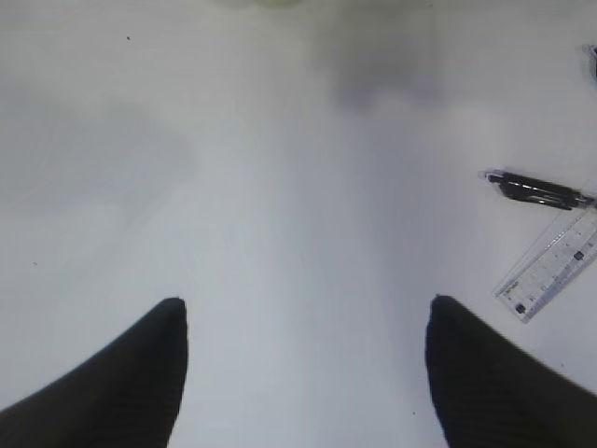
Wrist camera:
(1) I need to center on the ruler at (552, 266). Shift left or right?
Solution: right
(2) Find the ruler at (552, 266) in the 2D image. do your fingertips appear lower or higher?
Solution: lower
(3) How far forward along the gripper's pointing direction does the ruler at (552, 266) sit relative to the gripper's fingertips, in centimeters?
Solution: 17.1
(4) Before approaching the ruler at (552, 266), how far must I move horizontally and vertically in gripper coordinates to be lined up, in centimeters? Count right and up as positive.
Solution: [16.3, -7.2]
